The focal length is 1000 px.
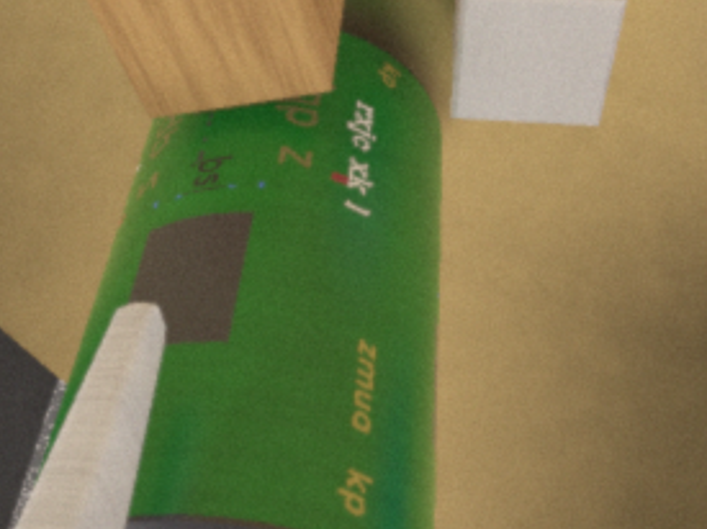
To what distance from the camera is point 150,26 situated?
176 mm

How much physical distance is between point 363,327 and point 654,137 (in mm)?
104

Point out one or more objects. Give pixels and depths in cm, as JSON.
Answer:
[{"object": "cube", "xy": [536, 19], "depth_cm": 17.6}, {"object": "can", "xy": [281, 396], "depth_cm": 14.9}]

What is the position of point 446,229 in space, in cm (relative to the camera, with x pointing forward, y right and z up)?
(26.0, 2.4, 0.9)

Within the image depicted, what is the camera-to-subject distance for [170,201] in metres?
0.181

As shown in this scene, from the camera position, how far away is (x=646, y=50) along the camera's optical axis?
0.699ft

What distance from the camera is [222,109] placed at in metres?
0.194

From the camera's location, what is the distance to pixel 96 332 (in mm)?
170

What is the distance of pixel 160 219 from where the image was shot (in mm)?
179

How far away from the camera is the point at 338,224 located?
175mm

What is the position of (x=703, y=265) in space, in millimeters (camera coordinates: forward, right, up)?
(263, 94, 0)

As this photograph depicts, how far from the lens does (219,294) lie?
0.529ft
